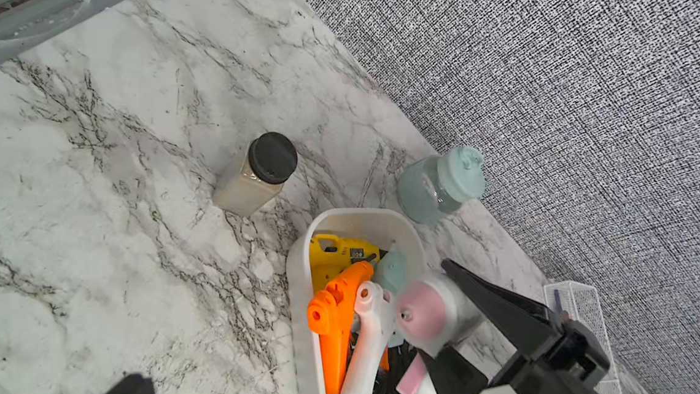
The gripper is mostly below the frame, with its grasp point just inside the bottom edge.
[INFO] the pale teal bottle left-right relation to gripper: right
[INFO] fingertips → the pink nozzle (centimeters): 17.2
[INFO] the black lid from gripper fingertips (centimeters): 27.9
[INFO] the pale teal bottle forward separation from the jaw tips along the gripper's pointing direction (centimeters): 39.3
